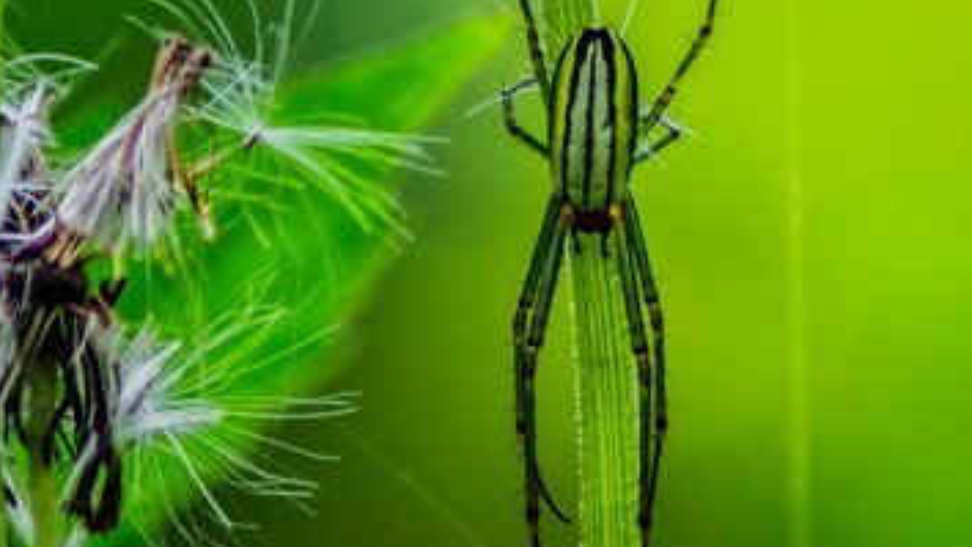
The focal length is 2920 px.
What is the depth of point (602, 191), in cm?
17.1
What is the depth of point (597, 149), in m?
0.172
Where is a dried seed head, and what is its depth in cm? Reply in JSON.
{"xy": [138, 163], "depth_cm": 14.9}
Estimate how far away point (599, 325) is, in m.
0.157
